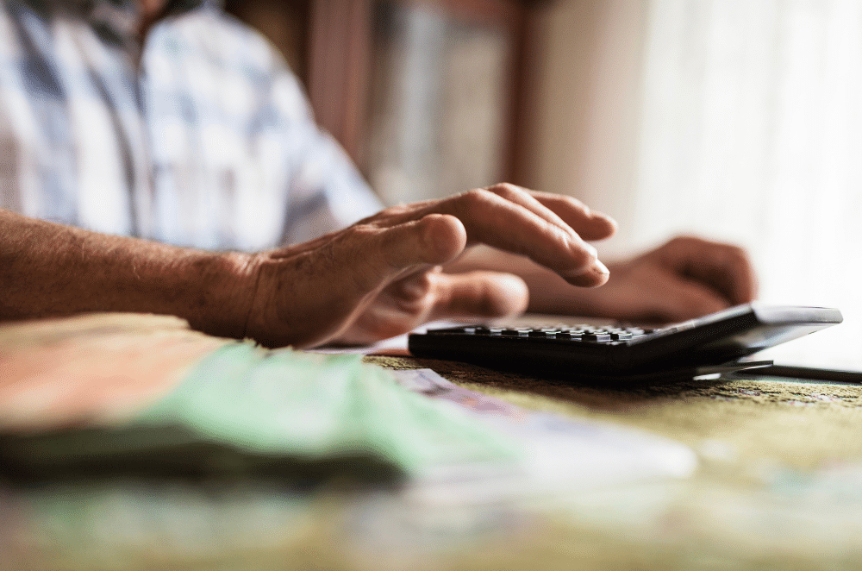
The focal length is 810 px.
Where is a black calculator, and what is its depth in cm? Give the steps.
Position in the image: (628, 344)
Opposite edges: (415, 354), (839, 320)
Apparent size = sqrt((839 - 415)^2 + (354 - 320)^2) = 425 px
Physical size: about 17.5 cm
Depth = focal length * physical size / apparent size = 810 * 17.5 / 425 = 33.4 cm
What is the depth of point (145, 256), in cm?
41.7
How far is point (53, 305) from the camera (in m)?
0.40
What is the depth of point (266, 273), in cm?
42.8
